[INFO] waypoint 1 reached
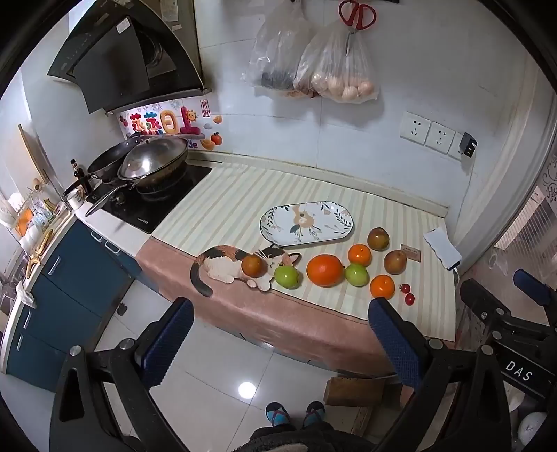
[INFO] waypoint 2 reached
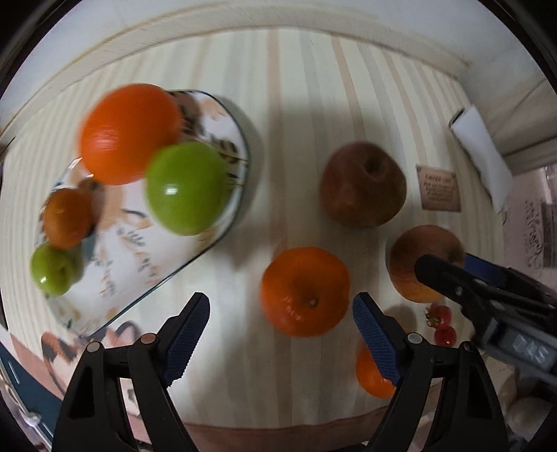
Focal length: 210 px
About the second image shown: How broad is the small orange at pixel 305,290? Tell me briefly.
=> Looks like 5.9 centimeters.
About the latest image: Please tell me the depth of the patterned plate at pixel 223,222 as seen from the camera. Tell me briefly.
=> 14.0 centimeters from the camera.
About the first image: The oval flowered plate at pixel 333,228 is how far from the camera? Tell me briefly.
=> That's 62.8 centimeters.
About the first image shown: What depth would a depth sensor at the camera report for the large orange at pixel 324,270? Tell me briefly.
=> 48.0 centimeters from the camera.
